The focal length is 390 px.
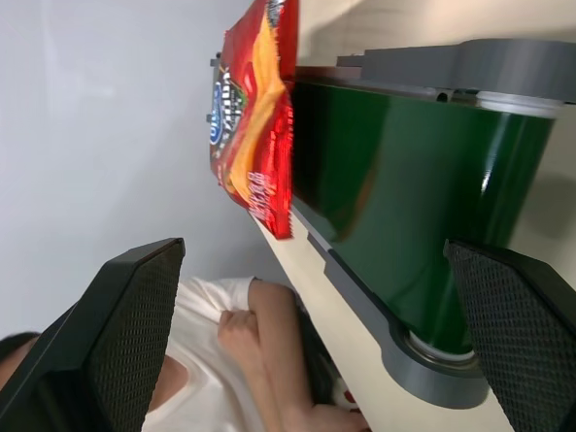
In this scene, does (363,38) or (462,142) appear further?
(363,38)

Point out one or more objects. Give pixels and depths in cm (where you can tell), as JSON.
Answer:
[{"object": "bag", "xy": [255, 110], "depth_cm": 21.9}, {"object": "belt", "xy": [397, 197]}]

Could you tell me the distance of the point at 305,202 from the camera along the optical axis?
23.0cm

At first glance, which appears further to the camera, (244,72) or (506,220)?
(244,72)

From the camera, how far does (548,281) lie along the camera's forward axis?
7.3 centimetres

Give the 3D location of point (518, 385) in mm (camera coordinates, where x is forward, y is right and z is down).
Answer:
(73, 44, 32)

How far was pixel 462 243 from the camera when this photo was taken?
105mm

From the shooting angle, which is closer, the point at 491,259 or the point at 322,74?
the point at 491,259

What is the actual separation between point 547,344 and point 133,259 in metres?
0.079

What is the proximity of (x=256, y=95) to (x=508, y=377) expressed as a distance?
18.7 cm

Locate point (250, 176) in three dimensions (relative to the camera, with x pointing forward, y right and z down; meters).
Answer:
(0.230, -0.023, -0.024)

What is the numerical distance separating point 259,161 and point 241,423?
61.6 centimetres

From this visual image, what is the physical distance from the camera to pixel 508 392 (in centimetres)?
7.6

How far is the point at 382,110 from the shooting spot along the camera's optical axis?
0.146 metres

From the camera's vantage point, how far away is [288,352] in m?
0.615

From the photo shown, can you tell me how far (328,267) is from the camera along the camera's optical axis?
0.664 ft

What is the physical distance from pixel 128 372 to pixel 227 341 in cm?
66.9

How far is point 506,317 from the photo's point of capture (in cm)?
7.7
